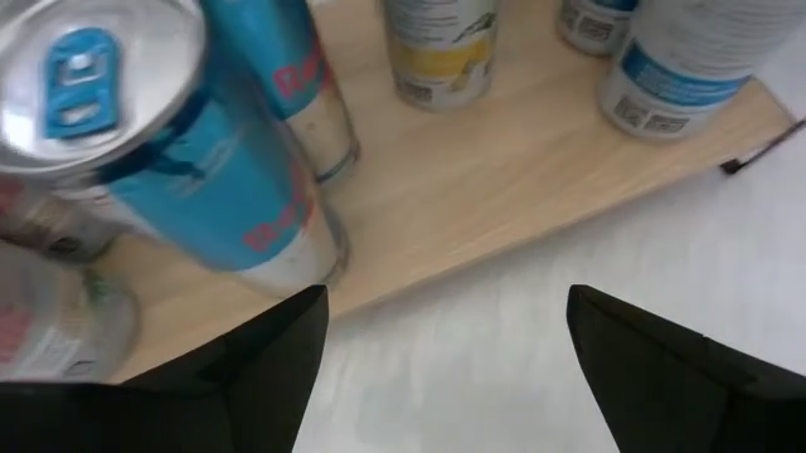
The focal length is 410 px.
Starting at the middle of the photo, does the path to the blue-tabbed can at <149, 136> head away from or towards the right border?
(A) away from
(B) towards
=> A
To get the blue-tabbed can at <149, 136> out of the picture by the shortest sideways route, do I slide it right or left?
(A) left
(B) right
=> A
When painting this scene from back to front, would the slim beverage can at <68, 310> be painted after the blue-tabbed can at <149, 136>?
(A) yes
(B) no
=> B
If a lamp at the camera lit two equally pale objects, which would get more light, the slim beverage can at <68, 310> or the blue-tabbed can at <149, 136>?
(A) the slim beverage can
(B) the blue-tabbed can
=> B
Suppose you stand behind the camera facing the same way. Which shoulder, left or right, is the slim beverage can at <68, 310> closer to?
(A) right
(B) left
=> B
